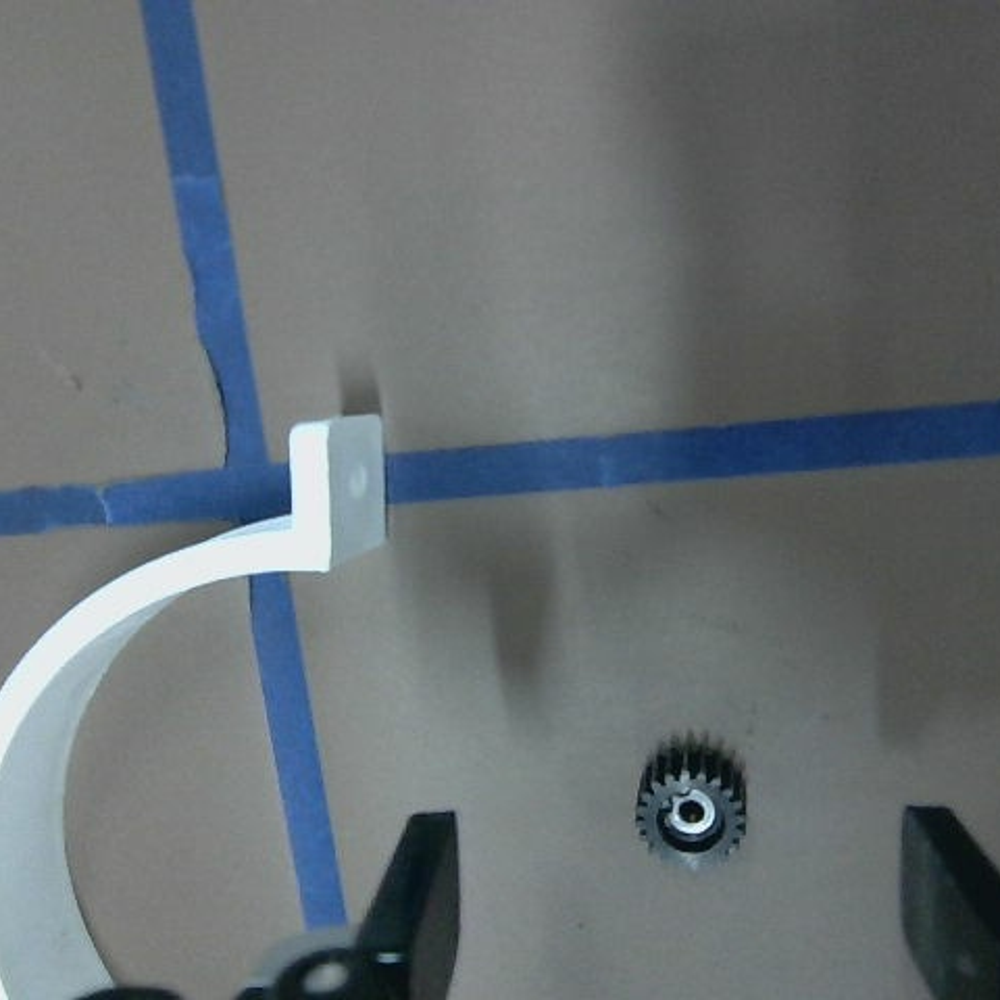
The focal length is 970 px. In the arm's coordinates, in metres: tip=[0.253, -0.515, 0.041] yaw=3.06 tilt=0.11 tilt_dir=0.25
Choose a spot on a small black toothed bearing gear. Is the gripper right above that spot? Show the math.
Small black toothed bearing gear: pixel (690, 792)
Going straight down, the gripper lands at: (681, 774)
Offset right in the picture ≈ 0.002 m
Offset up in the picture ≈ -0.004 m
Picture right, in the arm's axes = (cos(yaw), sin(yaw)) = (cos(3.06), sin(3.06)) = (-0.997, 0.082)
Picture up, in the arm's axes = (-sin(yaw), cos(yaw)) = (-0.082, -0.997)
Move = offset right × picture right + offset up × picture up = 0.002 × (-0.997, 0.082) + (-0.004) × (-0.082, -0.997) = (-0.002, 0.004) m
Target = tip + move = (0.253, -0.515) + (-0.002, 0.004) = (0.251, -0.511) m
Distance to move = √((-0.002)² + 0.004²) = 0.004 m
Lined up (within 0.02 m)? 0.004 < 0.02, so yes
